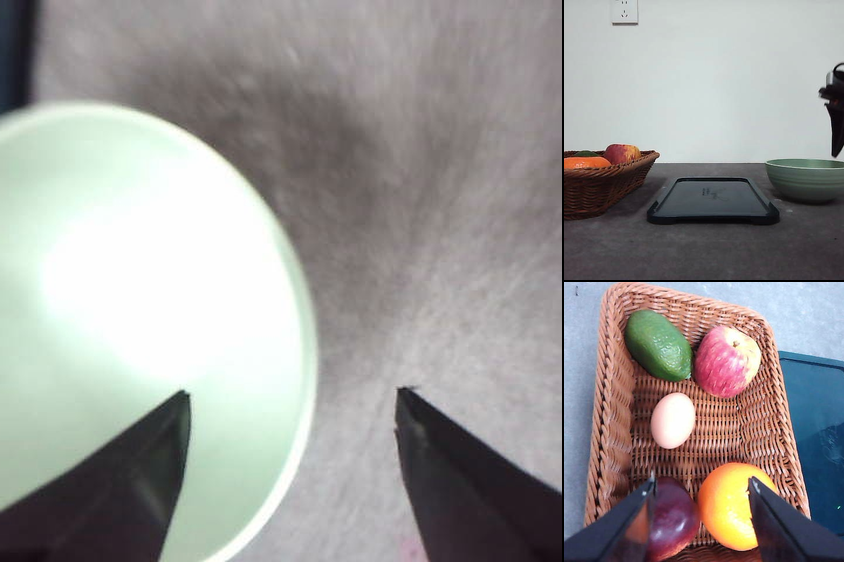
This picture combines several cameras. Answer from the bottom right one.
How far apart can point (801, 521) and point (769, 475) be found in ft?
0.68

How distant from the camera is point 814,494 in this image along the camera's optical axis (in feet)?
1.11

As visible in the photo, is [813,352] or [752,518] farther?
[813,352]

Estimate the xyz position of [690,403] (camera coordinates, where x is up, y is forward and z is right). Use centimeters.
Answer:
(2.0, 27.5, -1.4)

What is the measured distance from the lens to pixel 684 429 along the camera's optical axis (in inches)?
10.28

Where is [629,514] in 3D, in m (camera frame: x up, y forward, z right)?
(-0.032, 0.092, -0.026)

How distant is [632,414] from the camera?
28.4 centimetres

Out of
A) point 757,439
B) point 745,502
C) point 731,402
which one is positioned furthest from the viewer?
point 731,402

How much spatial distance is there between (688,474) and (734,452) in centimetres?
6.3

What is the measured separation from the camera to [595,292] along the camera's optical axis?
1.109 ft

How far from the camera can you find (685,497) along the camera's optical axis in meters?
0.22

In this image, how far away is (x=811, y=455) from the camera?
35.9cm

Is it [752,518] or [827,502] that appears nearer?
[752,518]

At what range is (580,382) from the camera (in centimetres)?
29.1

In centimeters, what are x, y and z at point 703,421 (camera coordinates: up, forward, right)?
(0.0, 31.3, 0.0)

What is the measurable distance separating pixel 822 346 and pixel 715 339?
26.4cm

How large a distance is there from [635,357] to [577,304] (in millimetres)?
110

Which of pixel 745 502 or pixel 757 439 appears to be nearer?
pixel 745 502

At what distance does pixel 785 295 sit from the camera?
46.9cm

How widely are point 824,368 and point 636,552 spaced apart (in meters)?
0.42

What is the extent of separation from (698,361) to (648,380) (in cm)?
6.3

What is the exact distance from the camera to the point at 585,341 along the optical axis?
0.31 m

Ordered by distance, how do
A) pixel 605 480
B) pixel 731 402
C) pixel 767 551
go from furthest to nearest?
pixel 731 402, pixel 605 480, pixel 767 551
